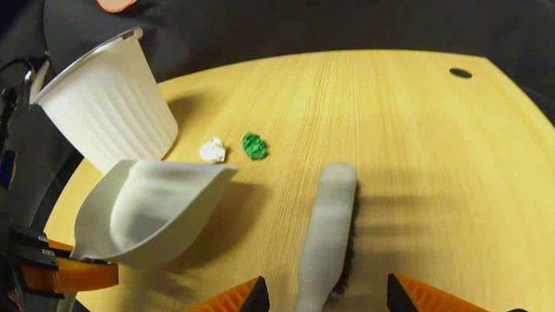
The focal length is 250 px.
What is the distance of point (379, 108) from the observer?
35.5cm

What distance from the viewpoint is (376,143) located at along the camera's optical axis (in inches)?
11.81

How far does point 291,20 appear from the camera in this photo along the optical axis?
1.650 ft

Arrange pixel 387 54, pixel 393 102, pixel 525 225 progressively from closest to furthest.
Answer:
1. pixel 525 225
2. pixel 393 102
3. pixel 387 54

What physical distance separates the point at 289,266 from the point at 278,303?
4.4 cm

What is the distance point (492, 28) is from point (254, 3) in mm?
585

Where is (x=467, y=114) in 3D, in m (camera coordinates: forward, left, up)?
(0.296, -0.295, 0.085)

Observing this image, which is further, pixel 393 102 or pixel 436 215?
pixel 393 102

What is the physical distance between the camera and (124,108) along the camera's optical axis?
30.9 cm

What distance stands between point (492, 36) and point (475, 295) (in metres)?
0.652

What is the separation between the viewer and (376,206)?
9.16 inches

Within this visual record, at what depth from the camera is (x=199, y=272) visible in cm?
23.0

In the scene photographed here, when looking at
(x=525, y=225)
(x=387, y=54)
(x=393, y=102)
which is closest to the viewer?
(x=525, y=225)

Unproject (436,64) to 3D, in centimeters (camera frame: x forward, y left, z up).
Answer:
(43.0, -34.3, 24.7)

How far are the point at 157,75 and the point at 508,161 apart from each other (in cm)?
89.3

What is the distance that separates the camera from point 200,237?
262 millimetres

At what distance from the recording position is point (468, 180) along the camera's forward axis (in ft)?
0.715

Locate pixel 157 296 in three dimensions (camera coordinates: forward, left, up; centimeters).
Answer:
(21.5, 15.1, -17.8)

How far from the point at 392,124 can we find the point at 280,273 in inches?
10.51

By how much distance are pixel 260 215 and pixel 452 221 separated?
209mm

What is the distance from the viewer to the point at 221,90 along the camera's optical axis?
53.9cm

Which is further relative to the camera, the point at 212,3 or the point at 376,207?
the point at 212,3

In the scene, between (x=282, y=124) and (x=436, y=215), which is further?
(x=282, y=124)
